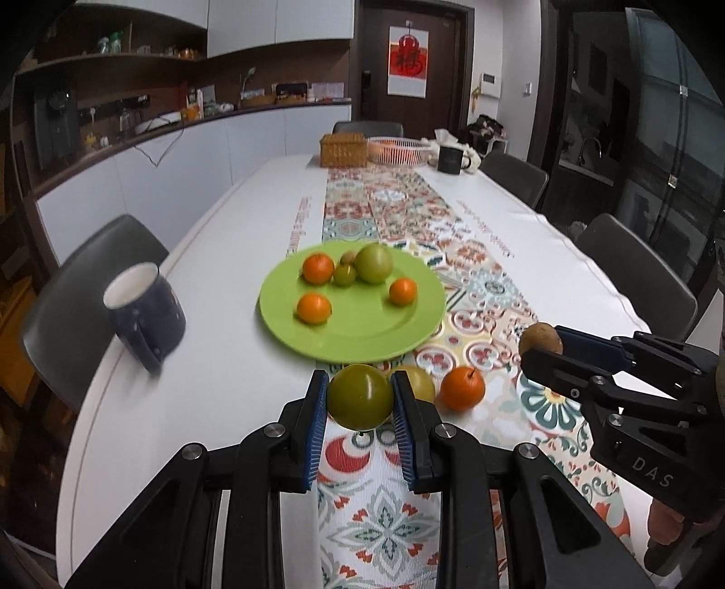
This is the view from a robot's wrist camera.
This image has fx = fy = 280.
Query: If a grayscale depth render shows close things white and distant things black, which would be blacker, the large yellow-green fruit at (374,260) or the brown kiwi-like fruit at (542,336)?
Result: the large yellow-green fruit
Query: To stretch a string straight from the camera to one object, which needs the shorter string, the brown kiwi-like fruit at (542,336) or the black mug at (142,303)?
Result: the brown kiwi-like fruit
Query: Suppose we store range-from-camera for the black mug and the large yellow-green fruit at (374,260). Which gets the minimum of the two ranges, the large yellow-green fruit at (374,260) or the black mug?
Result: the black mug
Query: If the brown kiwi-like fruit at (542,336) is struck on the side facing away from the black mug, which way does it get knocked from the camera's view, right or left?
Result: left
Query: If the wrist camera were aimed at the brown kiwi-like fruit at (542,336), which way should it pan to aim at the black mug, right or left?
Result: left
